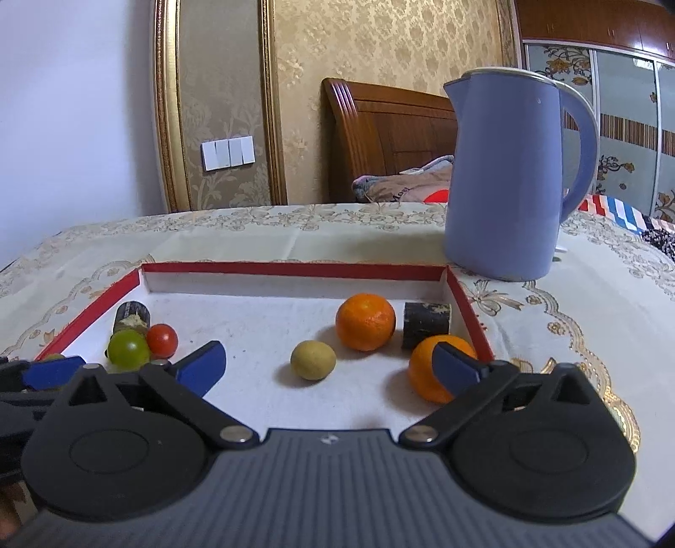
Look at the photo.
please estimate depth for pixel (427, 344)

about 17.8 cm

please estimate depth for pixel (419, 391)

about 17.2 cm

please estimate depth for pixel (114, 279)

about 35.0 cm

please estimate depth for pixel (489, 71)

about 24.3 cm

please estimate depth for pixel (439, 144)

about 144.7 cm

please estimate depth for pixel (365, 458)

about 5.1 cm

